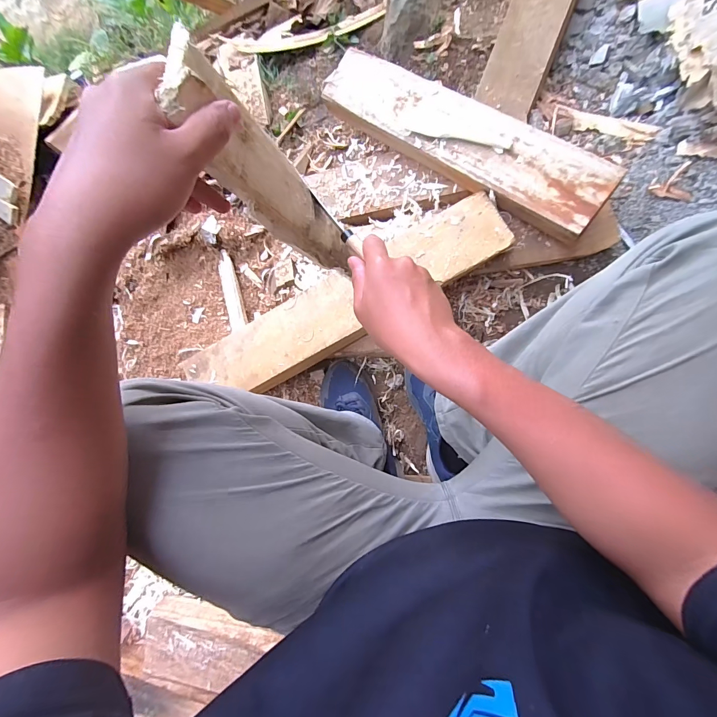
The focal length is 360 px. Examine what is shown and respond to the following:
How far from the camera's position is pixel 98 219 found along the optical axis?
0.193 metres

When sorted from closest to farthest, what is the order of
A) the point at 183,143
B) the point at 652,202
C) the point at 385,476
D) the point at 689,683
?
the point at 689,683, the point at 183,143, the point at 385,476, the point at 652,202

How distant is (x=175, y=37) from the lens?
0.218 m

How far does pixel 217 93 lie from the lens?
0.250m

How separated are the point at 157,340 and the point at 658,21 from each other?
1.147 metres

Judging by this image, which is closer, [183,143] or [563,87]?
[183,143]

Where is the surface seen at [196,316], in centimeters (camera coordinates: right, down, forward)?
(-36.7, -9.6, 80.6)

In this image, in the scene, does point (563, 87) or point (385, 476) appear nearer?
point (385, 476)

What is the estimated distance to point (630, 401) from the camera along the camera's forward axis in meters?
0.339

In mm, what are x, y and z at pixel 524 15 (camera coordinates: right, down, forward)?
(327, -673, 699)

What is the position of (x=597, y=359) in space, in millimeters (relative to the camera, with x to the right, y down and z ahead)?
(240, 1, 357)

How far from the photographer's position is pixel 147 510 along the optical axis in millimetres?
290

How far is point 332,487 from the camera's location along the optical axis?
0.373 meters

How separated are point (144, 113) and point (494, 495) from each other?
0.459 meters

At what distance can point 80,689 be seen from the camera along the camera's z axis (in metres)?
0.196

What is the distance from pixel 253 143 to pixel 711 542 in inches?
16.77

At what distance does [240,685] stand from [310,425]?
28.2 centimetres

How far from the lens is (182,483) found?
0.963 feet

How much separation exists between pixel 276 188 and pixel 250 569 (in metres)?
0.348

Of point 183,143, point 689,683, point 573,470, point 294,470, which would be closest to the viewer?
point 689,683

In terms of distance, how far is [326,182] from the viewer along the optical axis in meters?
0.771

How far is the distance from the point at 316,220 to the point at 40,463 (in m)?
0.326

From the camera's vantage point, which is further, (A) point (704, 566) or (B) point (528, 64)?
(B) point (528, 64)
